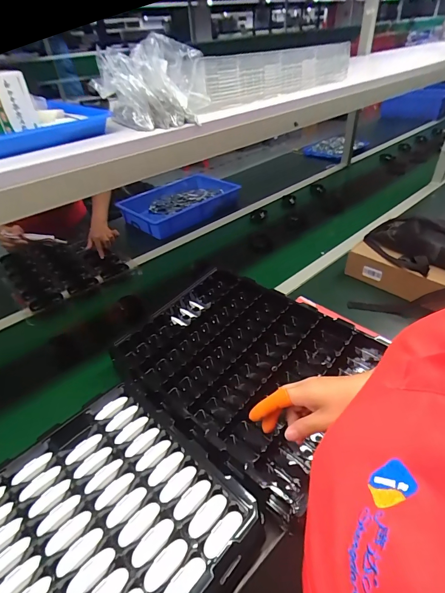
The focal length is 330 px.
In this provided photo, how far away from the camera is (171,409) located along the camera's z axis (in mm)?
583

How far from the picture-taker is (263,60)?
0.654 metres

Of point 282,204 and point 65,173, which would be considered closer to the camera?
point 65,173

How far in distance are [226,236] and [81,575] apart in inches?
38.04

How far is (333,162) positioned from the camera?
1.783 m

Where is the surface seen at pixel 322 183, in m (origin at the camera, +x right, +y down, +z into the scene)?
(0.464, -0.530, 1.542)

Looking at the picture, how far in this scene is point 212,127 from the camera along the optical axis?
0.554m

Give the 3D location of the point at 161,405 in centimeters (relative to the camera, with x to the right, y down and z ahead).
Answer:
(-10.8, 19.2, 58.2)

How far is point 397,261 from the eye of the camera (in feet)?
2.827

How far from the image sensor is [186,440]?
0.527 metres

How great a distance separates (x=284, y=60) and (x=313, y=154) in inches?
53.60

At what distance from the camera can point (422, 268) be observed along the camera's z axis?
32.21 inches

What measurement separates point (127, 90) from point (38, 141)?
148 millimetres

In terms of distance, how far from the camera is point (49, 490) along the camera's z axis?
19.84 inches

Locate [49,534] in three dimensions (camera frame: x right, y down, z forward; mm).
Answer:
(-234, 323, 447)

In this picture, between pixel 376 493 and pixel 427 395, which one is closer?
pixel 376 493

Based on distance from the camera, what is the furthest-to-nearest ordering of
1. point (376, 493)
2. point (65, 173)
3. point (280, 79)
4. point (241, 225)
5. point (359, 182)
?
1. point (359, 182)
2. point (241, 225)
3. point (280, 79)
4. point (65, 173)
5. point (376, 493)

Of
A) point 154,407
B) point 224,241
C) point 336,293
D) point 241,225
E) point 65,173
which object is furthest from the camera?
point 241,225

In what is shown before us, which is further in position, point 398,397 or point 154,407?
point 154,407

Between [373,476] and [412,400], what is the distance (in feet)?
0.197

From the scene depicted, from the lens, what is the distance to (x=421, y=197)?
4.531ft

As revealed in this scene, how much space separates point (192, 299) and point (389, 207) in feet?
3.144

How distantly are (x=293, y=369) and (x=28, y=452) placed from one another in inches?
18.56
